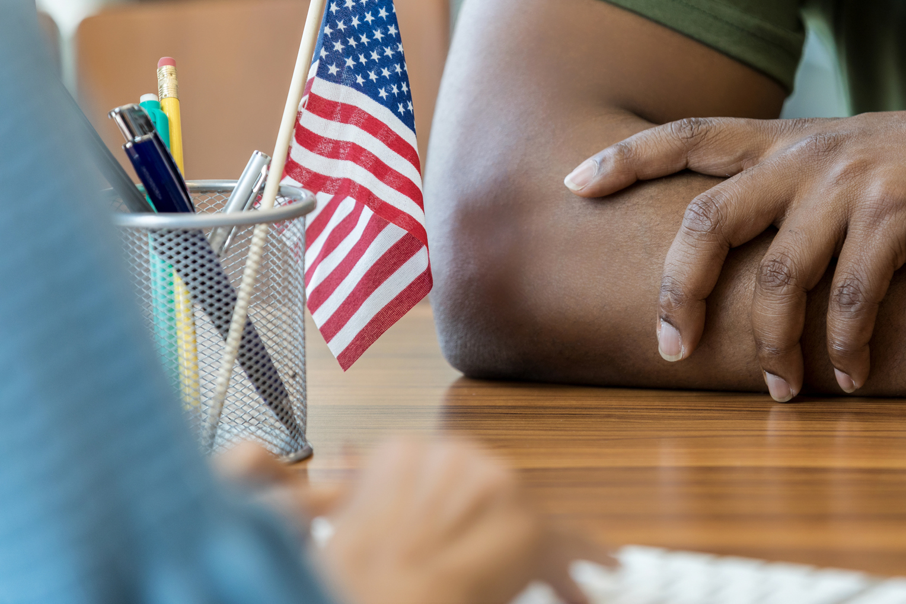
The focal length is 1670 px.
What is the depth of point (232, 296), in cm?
74.1
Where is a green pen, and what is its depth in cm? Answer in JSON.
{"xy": [162, 269], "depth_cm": 72.6}
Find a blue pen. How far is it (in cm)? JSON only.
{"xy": [198, 257], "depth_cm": 72.8}
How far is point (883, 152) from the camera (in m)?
0.897
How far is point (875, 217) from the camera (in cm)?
86.6
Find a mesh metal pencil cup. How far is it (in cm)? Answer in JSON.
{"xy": [210, 303], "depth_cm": 73.4}
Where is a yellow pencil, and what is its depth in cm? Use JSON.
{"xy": [180, 288], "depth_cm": 72.8}
